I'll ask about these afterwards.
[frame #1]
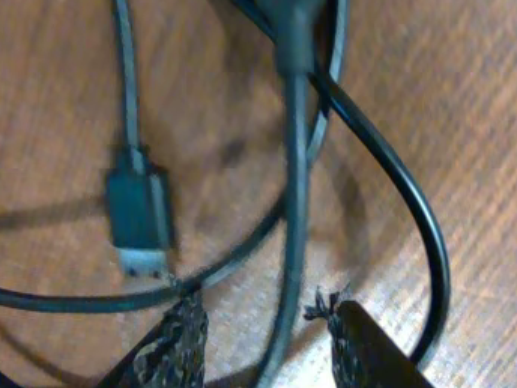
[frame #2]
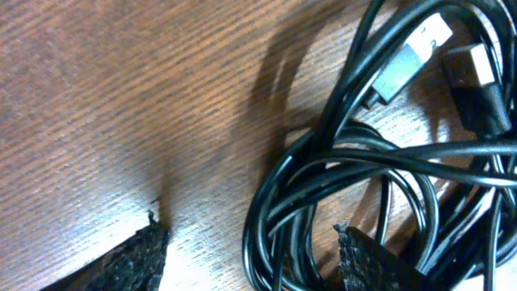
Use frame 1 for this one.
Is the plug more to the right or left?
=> left
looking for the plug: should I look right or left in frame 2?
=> right
